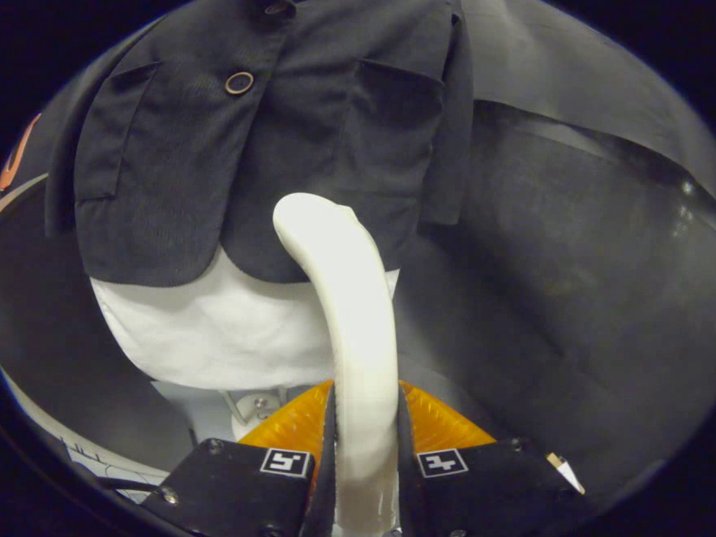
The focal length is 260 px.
Quick one: depth of pixel x=280, y=429?
Options: 5cm | 3cm | 13cm | 8cm
8cm
Can you measure pixel x=347, y=423 to pixel x=386, y=413? Roughly is fine.
2cm
Give the depth of pixel x=435, y=448 relative to the camera.
Options: 4cm | 7cm
7cm
Which is the more distant of pixel x=273, y=460 and pixel x=390, y=393?
Options: pixel x=390, y=393 | pixel x=273, y=460
pixel x=390, y=393
